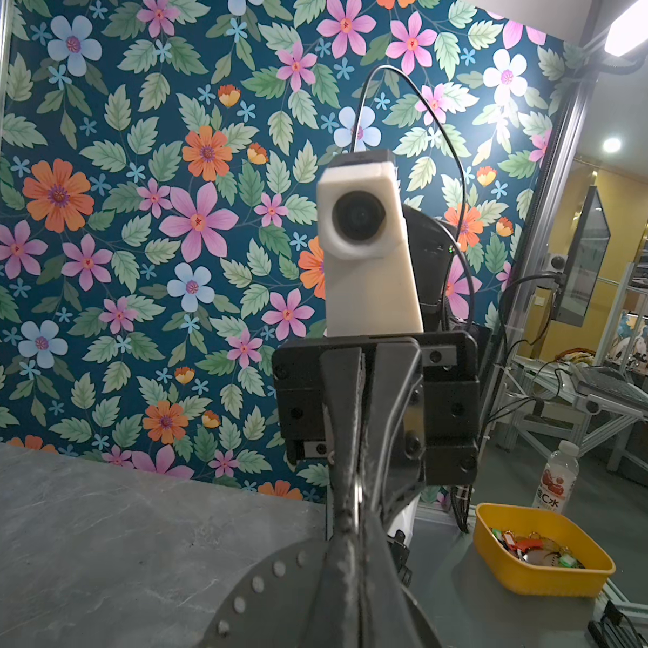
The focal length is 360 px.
(1) Assuming x increases rightward, does the plastic bottle at <560, 468> have a larger x-coordinate than the image's centre pixel?
Options: yes | no
Solution: yes
(2) Is the claim 'the yellow tub at <528, 579> is not on the left side of the photo' correct?
Options: yes | no
Solution: yes
(3) Is less or more of the plastic bottle at <560, 468> found on the photo's left half than on its right half?
Options: less | more
Solution: less
(4) With x increasing rightward, is the step dx from the yellow tub at <528, 579> to the image centre positive?
Options: no | yes
Solution: no
